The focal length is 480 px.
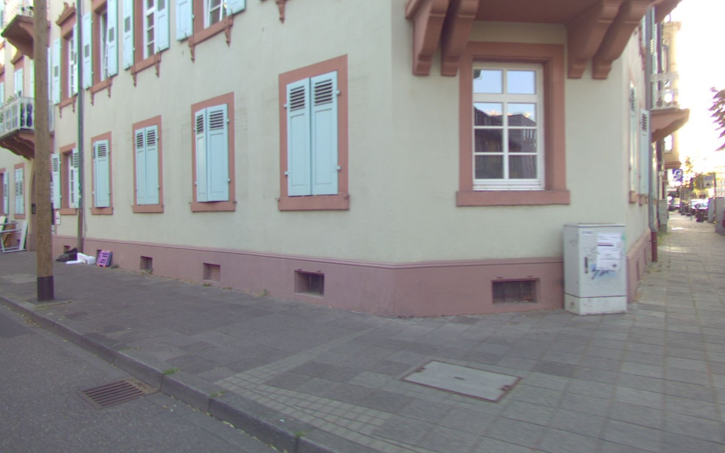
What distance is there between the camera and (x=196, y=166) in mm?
8692

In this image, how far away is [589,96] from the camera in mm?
6029

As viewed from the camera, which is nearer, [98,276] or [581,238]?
[581,238]

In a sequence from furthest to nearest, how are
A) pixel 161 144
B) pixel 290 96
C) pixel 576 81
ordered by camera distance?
pixel 161 144
pixel 290 96
pixel 576 81

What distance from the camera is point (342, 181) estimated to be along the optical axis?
631 cm

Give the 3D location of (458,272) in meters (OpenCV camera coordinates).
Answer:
(1.15, 0.53, 5.81)

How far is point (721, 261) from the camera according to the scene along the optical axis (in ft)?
36.2

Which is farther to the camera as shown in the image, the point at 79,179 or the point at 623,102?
the point at 79,179

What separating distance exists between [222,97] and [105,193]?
5.52m

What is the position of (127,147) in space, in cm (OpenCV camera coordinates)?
(-539, -176, 1093)

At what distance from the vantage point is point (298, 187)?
690 centimetres

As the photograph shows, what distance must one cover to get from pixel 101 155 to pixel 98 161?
0.24m

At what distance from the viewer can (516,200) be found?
5.92 m

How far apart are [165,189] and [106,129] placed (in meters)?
3.46

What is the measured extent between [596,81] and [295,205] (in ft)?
14.0

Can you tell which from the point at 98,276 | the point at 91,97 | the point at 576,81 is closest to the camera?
the point at 576,81

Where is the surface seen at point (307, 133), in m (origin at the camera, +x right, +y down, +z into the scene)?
(-0.76, -1.26, 6.66)

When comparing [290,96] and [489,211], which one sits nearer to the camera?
[489,211]

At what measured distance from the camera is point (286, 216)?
710 cm

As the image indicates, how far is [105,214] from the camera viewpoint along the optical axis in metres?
11.8

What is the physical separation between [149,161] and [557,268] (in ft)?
27.0

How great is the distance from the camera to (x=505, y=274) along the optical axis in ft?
19.4

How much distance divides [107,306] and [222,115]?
21.5ft
